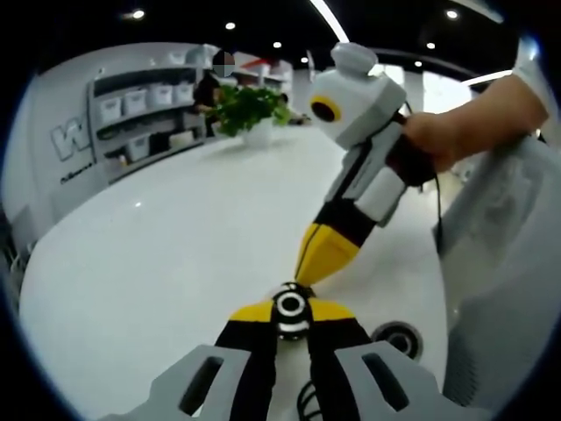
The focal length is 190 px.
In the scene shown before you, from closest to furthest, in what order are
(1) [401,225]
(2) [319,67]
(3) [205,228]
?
(1) [401,225], (3) [205,228], (2) [319,67]

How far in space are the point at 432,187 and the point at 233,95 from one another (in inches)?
30.75

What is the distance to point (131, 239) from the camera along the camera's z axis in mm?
230

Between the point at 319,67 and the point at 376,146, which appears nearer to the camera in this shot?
the point at 376,146

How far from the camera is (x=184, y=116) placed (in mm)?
2233

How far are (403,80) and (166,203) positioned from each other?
5452mm

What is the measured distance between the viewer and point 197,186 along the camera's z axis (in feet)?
1.333

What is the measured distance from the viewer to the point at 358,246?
0.110 metres

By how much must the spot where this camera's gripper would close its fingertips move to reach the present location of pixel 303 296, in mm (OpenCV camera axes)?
(8, -3, 5)

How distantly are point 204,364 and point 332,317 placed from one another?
2.53 inches

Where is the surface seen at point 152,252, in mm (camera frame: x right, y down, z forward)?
(-185, 49, 206)

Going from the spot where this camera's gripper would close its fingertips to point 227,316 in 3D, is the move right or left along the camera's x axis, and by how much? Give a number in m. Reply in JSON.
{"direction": "left", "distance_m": 0.052}

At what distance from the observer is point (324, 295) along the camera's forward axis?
149mm

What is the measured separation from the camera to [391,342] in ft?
0.282

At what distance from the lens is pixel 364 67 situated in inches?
3.81

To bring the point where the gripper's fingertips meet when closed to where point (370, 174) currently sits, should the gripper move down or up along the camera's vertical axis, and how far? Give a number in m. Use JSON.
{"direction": "up", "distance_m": 0.085}

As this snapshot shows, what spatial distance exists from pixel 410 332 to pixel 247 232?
0.208 m

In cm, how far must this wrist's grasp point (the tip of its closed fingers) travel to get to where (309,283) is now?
1.9

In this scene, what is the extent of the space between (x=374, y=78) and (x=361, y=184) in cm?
8.4

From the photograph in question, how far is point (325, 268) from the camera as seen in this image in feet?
0.385

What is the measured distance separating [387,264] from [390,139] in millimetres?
127

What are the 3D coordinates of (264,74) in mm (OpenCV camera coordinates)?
(-417, -2663, 2785)

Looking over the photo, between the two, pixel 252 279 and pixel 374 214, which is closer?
pixel 374 214

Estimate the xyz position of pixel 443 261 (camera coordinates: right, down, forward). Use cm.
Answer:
(18.4, 5.4, 15.8)

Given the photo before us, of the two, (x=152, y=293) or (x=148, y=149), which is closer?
(x=152, y=293)

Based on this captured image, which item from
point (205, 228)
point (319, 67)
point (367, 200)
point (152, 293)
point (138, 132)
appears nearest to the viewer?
point (367, 200)

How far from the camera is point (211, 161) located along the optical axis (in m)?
0.624
